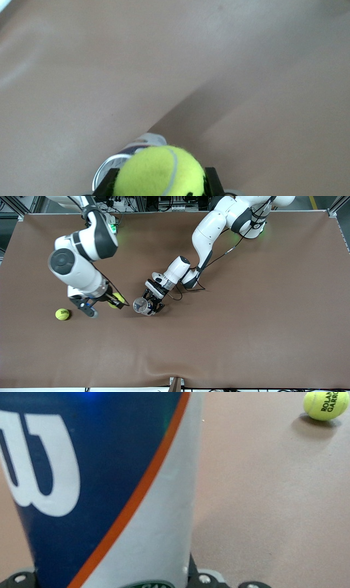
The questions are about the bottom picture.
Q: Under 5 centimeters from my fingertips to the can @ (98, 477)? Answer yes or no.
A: no
